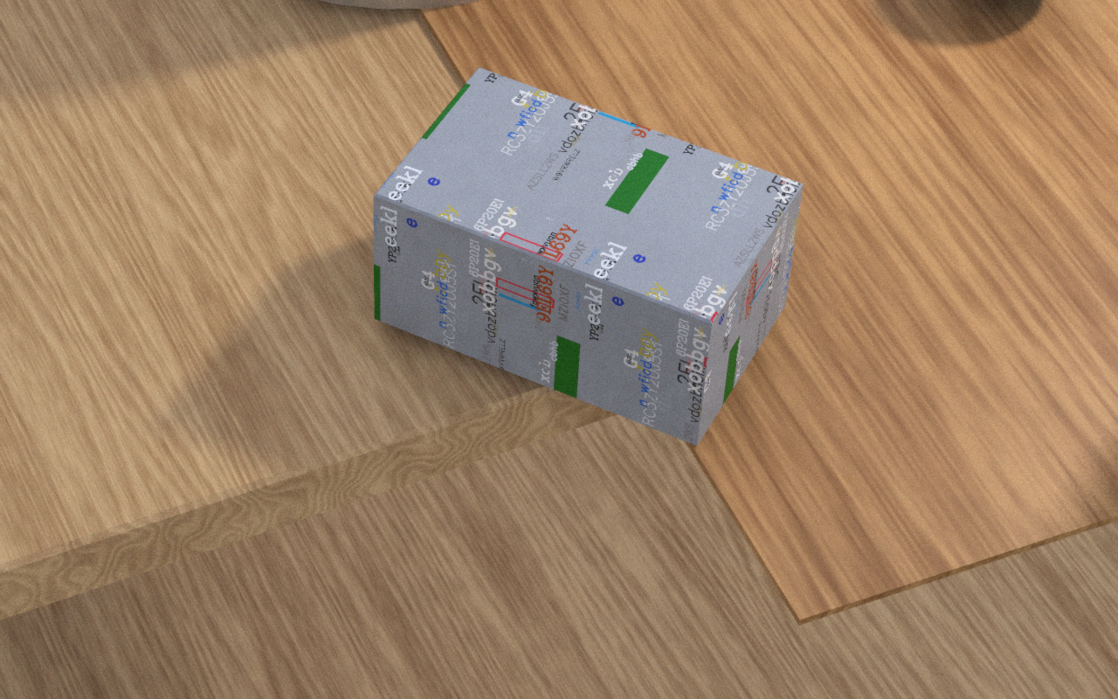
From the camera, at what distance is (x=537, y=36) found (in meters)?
1.063

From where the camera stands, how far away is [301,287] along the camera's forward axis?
96.5 cm

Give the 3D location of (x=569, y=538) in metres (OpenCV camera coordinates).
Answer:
(0.007, 0.140, 2.013)

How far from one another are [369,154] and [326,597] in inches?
38.87

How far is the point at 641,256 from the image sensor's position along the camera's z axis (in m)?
0.893

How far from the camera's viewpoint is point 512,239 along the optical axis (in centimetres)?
89.6

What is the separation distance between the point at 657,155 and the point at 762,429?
9.9 cm

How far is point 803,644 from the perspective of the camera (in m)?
1.955

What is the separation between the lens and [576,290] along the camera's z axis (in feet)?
2.931

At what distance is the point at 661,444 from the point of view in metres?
2.082

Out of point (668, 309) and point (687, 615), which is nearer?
point (668, 309)

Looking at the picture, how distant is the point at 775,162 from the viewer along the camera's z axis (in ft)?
3.340

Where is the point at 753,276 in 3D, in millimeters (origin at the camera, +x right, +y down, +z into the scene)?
(64, -24, 903)

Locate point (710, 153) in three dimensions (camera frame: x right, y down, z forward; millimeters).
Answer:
(52, -67, 930)

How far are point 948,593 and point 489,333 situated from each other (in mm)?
1124

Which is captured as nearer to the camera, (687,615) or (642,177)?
(642,177)

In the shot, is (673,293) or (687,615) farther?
(687,615)

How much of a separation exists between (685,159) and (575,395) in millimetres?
88

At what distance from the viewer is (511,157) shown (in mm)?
924

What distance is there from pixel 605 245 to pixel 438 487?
1159mm

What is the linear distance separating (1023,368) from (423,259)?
0.698 feet
